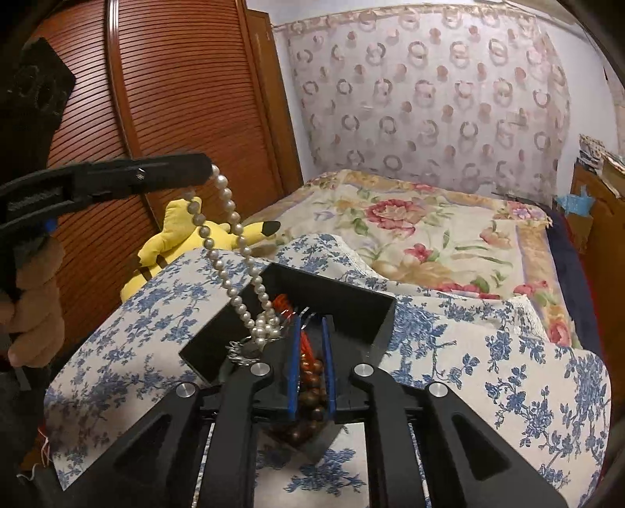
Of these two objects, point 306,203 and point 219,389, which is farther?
point 306,203

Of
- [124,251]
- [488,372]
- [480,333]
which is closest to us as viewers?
[488,372]

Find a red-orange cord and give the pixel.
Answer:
(307, 344)

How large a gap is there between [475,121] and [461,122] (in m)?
0.115

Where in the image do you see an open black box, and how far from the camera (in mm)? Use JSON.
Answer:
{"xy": [352, 301], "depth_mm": 196}

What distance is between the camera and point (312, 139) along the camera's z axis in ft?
6.706

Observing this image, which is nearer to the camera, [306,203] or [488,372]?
[488,372]

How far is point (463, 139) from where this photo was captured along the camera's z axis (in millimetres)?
1351

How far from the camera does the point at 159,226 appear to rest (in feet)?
2.545

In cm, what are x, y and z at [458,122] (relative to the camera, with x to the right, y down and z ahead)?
(108.5, -103.5, 129.5)

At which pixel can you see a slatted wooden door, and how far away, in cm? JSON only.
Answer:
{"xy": [176, 98], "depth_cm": 67.0}

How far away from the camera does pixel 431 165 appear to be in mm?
1626

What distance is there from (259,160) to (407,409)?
1.271 metres

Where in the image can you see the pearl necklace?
(227, 283)

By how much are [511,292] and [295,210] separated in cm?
89.7

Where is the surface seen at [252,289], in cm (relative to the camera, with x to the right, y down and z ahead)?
(-5.5, 2.5, 22.2)

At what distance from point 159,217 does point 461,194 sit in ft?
4.462

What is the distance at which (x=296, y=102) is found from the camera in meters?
1.857

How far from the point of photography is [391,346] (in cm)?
20.0

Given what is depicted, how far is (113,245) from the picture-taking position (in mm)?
653

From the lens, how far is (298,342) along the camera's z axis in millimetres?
97
